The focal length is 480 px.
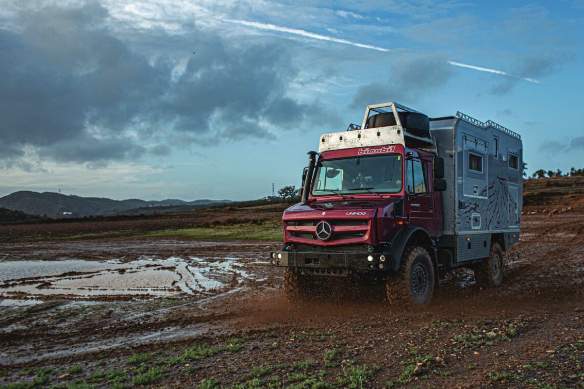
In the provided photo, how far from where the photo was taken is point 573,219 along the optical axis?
3330 cm

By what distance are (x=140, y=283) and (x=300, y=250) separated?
253 inches

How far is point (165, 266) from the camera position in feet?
56.5

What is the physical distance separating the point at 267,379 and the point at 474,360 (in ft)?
8.28

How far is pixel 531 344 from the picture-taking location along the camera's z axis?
637 cm

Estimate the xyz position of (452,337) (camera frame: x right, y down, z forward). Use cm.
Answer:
(227, 203, 674)

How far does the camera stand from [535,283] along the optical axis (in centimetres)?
1226

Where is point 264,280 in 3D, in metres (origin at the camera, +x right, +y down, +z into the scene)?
(-0.79, 2.43, 13.42)

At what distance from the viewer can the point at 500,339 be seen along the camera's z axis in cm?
662

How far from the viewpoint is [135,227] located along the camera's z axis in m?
44.5

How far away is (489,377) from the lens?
5.06 meters

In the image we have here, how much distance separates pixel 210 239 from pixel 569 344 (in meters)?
26.7

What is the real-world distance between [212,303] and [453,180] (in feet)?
19.3

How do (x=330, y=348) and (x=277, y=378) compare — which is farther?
(x=330, y=348)

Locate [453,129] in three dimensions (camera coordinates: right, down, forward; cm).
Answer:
(353, -143, 1036)

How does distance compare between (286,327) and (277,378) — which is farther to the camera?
(286,327)

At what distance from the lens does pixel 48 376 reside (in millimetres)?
5671

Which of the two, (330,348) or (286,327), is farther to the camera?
(286,327)

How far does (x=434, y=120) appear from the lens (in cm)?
1091

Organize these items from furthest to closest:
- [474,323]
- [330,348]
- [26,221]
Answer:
[26,221]
[474,323]
[330,348]

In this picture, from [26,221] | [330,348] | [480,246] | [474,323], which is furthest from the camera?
[26,221]

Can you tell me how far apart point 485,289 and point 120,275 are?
1067 cm

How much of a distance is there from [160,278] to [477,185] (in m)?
9.22
